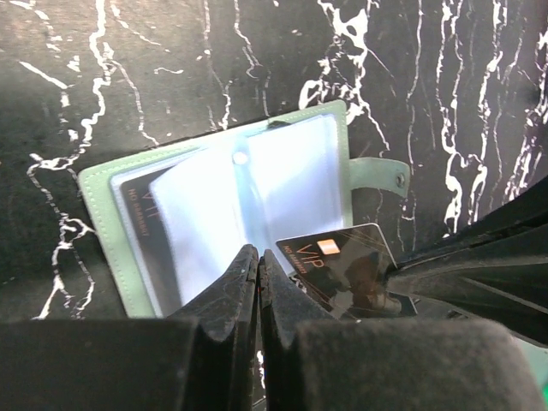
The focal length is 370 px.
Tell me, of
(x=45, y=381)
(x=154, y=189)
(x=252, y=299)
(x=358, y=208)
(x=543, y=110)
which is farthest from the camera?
(x=543, y=110)

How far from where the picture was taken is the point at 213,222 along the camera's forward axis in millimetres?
202

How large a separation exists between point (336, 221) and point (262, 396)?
0.140 meters

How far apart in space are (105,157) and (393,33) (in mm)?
197

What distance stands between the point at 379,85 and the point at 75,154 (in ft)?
0.630

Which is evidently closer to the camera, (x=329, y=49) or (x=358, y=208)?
(x=329, y=49)

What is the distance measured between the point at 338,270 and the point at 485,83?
23.6 centimetres

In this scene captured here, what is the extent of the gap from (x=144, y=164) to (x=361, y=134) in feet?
0.483

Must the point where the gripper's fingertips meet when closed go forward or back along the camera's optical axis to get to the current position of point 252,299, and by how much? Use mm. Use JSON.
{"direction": "back", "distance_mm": 50}

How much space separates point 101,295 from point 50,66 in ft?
0.358

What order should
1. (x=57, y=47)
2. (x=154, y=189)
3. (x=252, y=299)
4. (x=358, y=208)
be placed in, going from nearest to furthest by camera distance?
(x=252, y=299) < (x=57, y=47) < (x=154, y=189) < (x=358, y=208)

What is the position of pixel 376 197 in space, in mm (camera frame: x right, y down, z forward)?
(77, -6, 280)

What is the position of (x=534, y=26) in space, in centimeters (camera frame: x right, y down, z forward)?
(23.5, -16.1, 33.8)

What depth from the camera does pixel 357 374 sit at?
0.030 meters

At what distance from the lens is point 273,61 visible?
20.3cm

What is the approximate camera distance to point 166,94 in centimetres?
17.6

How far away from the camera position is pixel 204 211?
198mm

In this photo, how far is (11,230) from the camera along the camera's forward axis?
6.10 inches

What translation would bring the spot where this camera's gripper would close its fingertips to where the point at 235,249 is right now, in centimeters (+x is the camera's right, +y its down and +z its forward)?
(-1.5, 0.6, 6.5)

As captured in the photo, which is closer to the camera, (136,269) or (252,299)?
(252,299)

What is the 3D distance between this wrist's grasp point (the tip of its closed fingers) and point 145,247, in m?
0.069

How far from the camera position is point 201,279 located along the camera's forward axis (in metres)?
0.207

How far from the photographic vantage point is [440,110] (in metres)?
0.295

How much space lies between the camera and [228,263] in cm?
21.3

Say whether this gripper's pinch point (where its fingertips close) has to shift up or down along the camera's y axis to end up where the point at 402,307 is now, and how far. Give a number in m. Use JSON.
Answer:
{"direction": "down", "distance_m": 0.038}

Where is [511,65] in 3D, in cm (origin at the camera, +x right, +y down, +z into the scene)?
(21.2, -12.5, 33.5)

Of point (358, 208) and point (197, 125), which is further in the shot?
point (358, 208)
